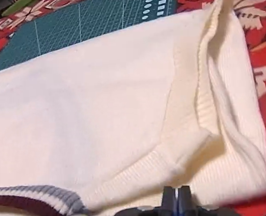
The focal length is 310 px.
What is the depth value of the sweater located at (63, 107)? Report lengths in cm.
Estimated at 26.0cm.
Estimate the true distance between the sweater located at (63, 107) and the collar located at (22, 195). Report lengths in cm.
They're about 8.9cm apart.
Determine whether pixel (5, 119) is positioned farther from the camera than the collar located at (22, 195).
Yep
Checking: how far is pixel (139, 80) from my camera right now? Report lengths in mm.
Around 239mm.
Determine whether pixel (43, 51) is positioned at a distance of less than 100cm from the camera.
Yep
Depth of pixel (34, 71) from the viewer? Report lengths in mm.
I'd estimate 330mm.
